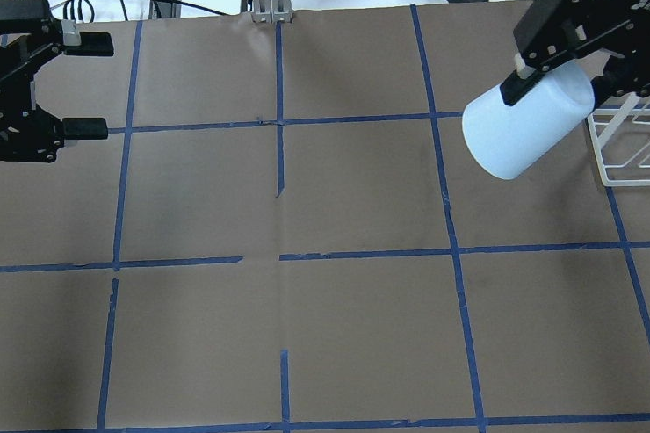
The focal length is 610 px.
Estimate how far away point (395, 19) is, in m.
1.05
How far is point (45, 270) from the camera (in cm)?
89.9
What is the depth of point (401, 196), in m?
0.91
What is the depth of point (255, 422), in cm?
79.1
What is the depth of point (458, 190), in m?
0.91
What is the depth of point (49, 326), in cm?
86.3
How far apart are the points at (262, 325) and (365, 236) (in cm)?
20.0
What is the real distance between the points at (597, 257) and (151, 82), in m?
0.74
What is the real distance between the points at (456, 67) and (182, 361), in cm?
64.7
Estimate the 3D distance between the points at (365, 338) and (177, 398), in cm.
26.2
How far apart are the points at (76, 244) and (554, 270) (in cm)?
68.7
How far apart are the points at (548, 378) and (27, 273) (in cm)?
73.5
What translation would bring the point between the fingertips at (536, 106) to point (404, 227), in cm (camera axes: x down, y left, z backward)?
7.5, 2.3, -38.8
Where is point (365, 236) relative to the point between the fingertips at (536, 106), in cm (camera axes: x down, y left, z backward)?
8.8, 8.0, -38.3
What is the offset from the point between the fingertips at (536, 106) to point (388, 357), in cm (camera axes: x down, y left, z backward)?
25.1, 6.2, -30.8
